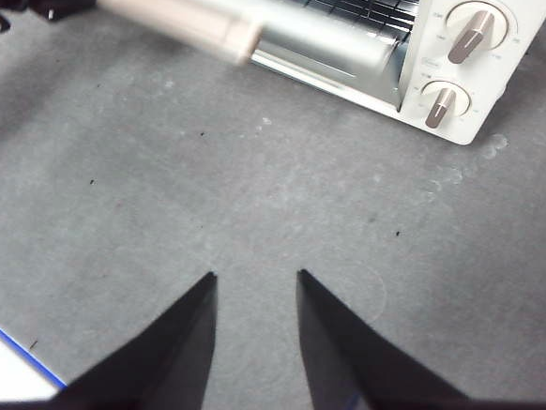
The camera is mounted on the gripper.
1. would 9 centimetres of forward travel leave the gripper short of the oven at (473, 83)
Yes.
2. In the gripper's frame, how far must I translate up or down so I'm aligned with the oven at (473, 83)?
Up: 3.0 centimetres.
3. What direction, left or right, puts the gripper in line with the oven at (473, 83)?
right
